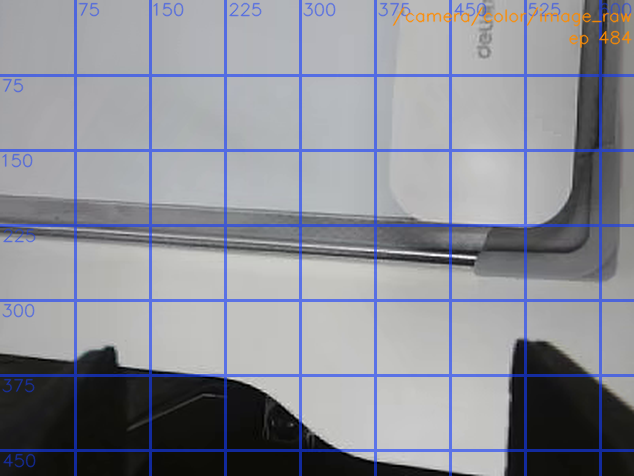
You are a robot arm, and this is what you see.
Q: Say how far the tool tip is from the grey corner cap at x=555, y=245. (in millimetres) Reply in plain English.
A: The grey corner cap at x=555, y=245 is located 164 mm from the end effector's fingertips.
